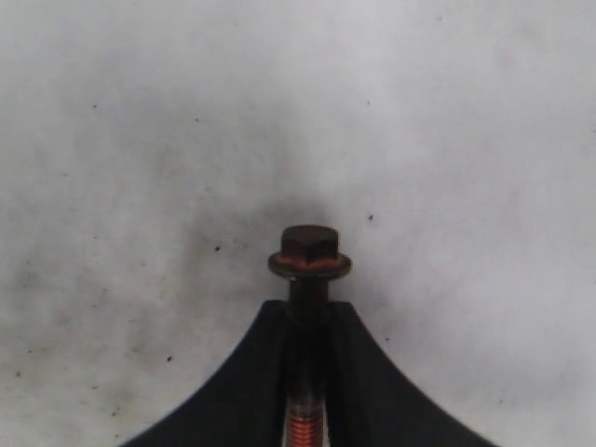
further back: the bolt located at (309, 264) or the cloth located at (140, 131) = the cloth
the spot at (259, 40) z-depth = 12.7 cm
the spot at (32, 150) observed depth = 13.2 cm
